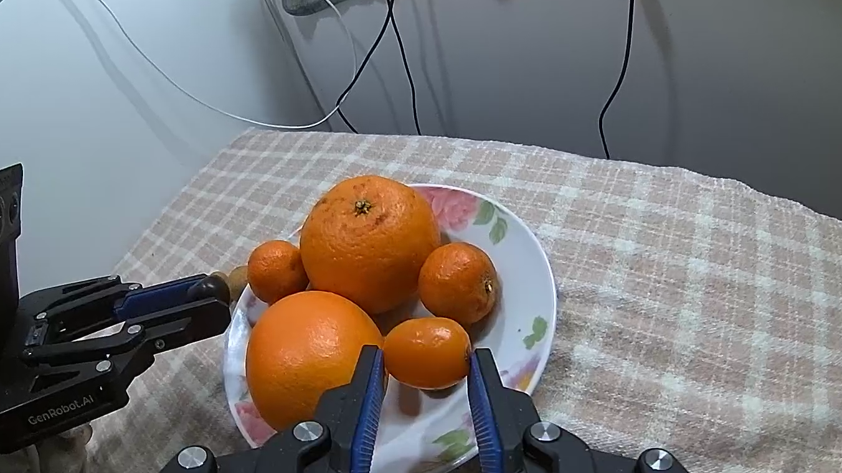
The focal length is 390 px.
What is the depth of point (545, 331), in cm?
15.3
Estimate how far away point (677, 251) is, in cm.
19.1
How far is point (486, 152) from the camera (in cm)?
29.7
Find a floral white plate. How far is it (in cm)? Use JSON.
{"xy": [424, 434], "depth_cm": 15.2}
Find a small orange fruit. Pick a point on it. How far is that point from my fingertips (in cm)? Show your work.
Where the fingertips would meet: at (425, 367), depth ≈ 12.9 cm
Small orange fruit: at (427, 353), depth ≈ 11.9 cm
Forward = object depth - fingertip depth = 11.9 - 12.9 = -1.0 cm
Right of the fingertips ≈ 0.1 cm
Down from the fingertips ≈ -0.8 cm
Straight-line distance = √(forward² + right² + down²) = √((-1.0)² + 0.1² + (-0.8)²) = 1.3 cm
